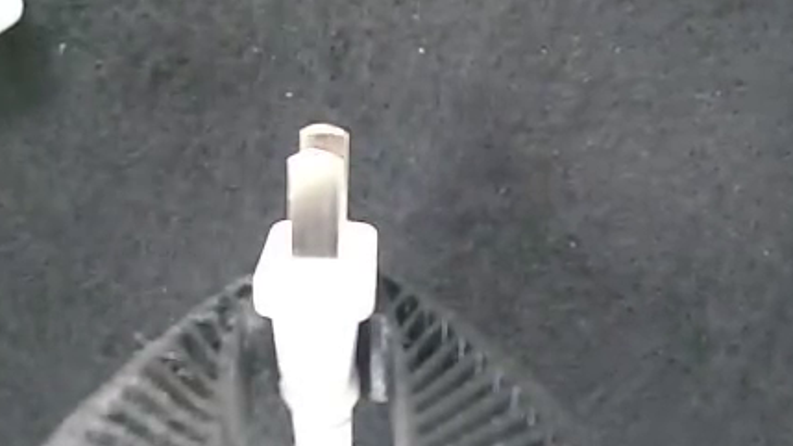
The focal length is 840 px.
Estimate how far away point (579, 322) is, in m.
0.157
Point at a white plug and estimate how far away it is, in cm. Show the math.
Location: (318, 254)
Opposite edges: (268, 317), (368, 317)
Apparent size = 368 - 268 = 100 px
Physical size: about 1.4 cm
Depth = focal length * physical size / apparent size = 840 * 1.4 / 100 = 11.8 cm
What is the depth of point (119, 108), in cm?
15.4
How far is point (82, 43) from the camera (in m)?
0.153
